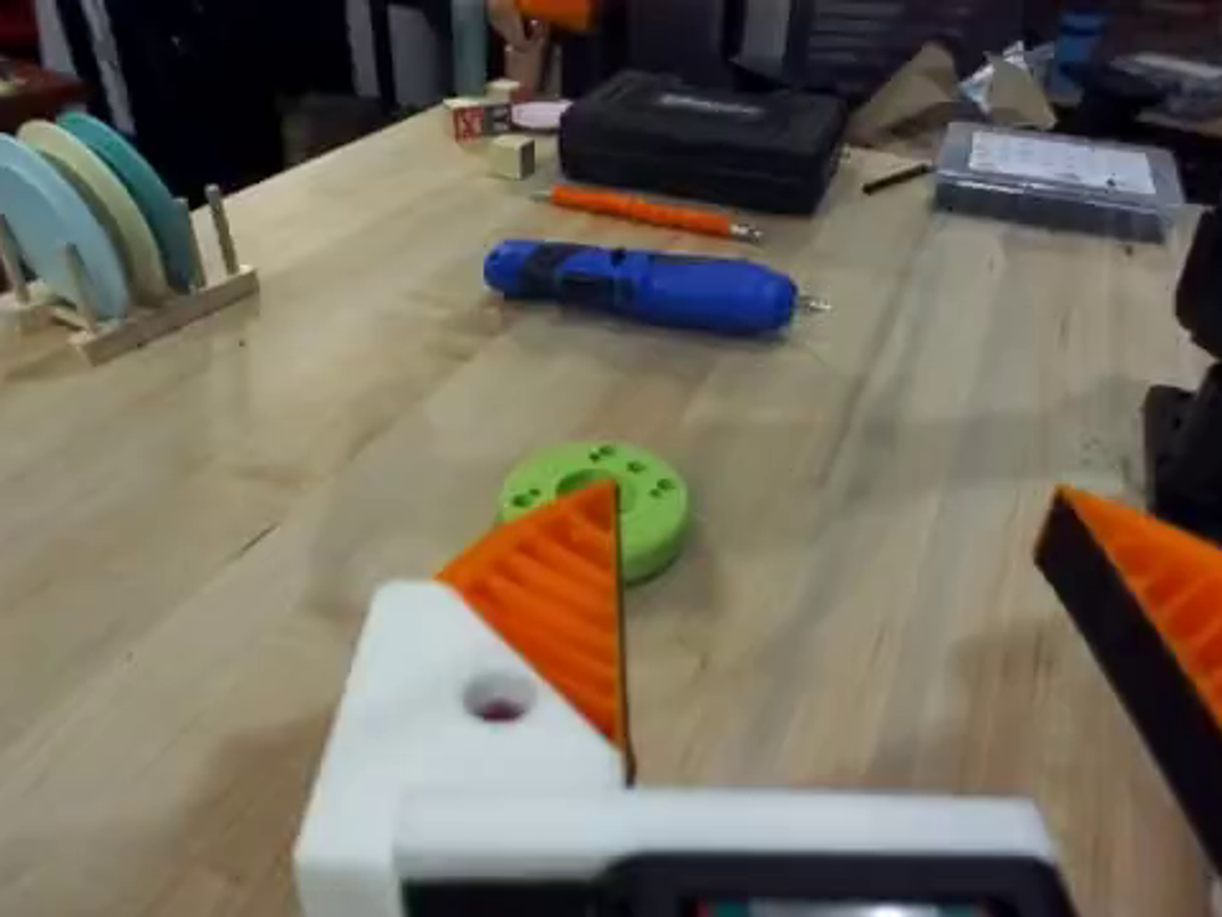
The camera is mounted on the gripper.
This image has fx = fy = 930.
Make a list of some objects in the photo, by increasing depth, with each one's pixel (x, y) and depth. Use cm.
- green round disc: [650, 495], 43.2 cm
- wooden block: [103, 345], 54.4 cm
- blue electric screwdriver: [709, 294], 57.8 cm
- black plastic case: [777, 151], 75.0 cm
- orange pen: [581, 199], 76.3 cm
- clear plastic box: [1052, 182], 78.4 cm
- wooden block: [512, 159], 81.5 cm
- wooden block: [469, 118], 90.9 cm

